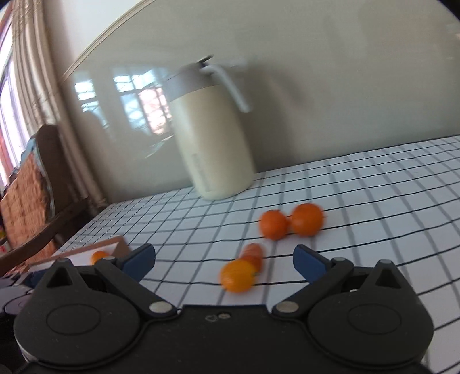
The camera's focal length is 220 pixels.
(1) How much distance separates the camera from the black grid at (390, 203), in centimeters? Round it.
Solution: 23
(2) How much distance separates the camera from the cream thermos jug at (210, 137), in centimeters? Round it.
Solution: 39
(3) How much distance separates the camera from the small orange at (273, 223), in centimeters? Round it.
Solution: 26
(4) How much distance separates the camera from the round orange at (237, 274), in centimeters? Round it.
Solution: 20
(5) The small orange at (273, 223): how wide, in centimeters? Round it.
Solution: 4
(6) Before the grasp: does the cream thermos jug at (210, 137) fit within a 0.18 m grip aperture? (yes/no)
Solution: Yes.
